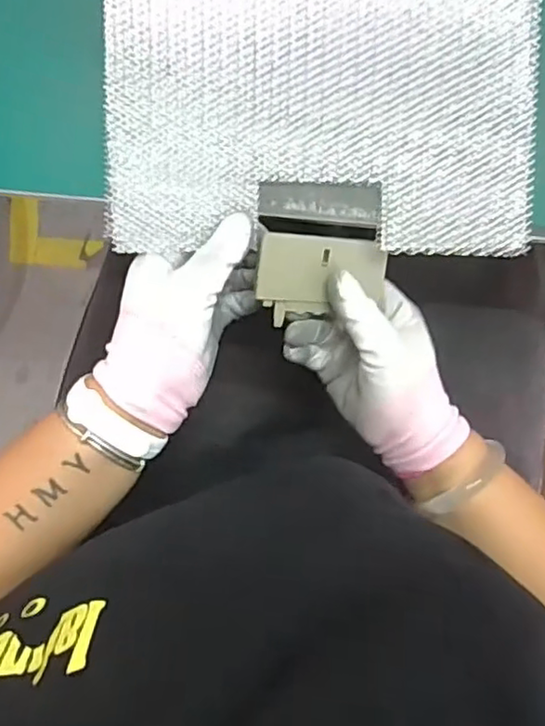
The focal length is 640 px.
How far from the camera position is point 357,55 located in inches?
14.67

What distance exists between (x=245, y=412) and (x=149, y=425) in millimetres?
143

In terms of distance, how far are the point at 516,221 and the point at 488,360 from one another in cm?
18.0

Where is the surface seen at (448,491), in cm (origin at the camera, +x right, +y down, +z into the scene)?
(11.4, 8.3, 41.2)

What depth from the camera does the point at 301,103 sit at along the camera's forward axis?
376 mm

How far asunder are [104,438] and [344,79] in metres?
0.253

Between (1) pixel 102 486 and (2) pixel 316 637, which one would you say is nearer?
(2) pixel 316 637

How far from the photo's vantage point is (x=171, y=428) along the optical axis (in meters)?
0.394

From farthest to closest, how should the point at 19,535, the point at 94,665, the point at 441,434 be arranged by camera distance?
the point at 441,434, the point at 19,535, the point at 94,665

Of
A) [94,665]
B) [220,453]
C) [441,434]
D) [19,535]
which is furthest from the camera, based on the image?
[220,453]

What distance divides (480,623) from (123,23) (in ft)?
1.182

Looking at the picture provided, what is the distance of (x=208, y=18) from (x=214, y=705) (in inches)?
13.76

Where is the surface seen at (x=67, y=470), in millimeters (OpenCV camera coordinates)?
(-119, 62, 366)

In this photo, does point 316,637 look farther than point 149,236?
No

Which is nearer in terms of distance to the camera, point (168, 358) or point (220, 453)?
point (168, 358)

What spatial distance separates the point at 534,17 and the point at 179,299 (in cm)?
25.9

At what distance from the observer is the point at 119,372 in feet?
1.223

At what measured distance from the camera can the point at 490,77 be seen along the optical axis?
37.3cm

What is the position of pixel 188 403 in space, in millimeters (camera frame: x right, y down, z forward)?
(-53, 25, 395)

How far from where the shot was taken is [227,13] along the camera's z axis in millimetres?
367

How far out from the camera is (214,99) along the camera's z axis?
372 millimetres

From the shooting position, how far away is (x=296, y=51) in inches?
14.61

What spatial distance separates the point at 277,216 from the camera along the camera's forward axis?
388mm
